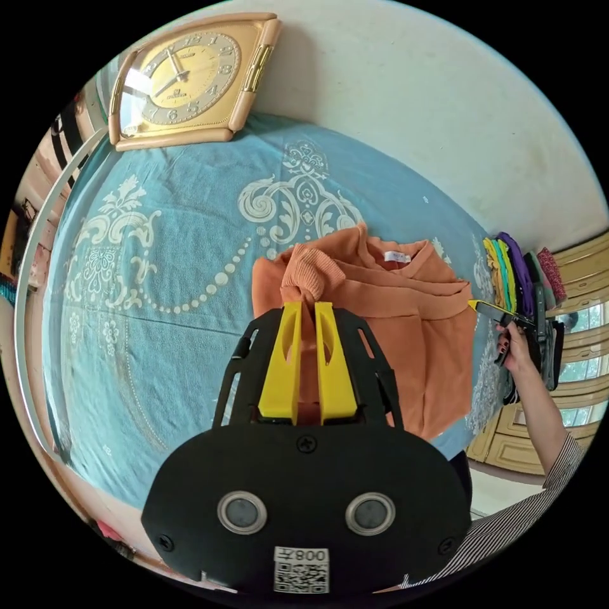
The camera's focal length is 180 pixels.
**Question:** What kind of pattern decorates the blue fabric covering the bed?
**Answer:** White ornamental scrolls and floral motifs

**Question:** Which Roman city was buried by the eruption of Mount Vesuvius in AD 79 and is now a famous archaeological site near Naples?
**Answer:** Pompeii

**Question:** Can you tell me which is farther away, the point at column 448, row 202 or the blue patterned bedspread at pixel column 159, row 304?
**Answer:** The point at column 448, row 202.

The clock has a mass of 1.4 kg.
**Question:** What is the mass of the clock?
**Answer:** 1.4 kg

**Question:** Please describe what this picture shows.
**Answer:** A black gripper with yellow jaws is at an orange sweater on a blue patterned bedspread, with a gold-coloured clock at the top left and a stack of clothes at the right.

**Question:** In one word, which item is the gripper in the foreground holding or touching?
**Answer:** Sweater

